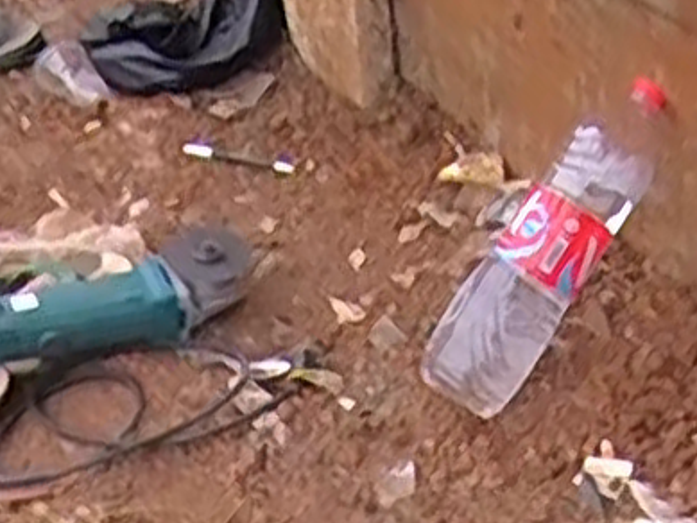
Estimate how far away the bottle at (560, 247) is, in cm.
102.4
